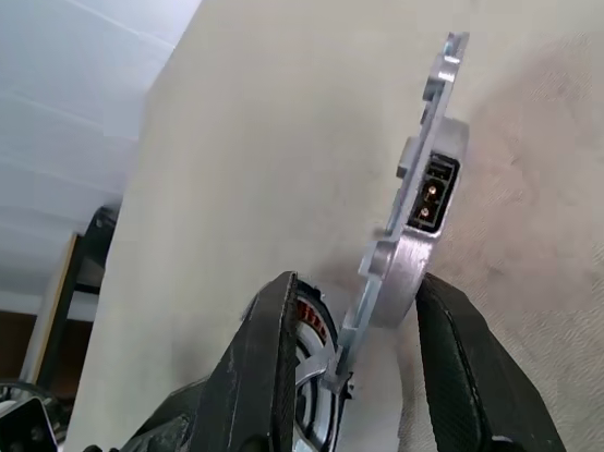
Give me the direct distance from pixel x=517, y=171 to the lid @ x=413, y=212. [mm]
My estimate is 62 mm.
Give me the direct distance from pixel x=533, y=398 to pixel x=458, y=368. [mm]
My estimate is 12 mm.
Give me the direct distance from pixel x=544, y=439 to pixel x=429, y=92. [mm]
My estimate is 69 mm.
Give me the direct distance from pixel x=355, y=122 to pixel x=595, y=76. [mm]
My estimate is 111 mm.
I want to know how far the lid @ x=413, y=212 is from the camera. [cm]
8.8 cm from the camera.
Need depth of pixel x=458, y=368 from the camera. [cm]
Around 7.2 cm.
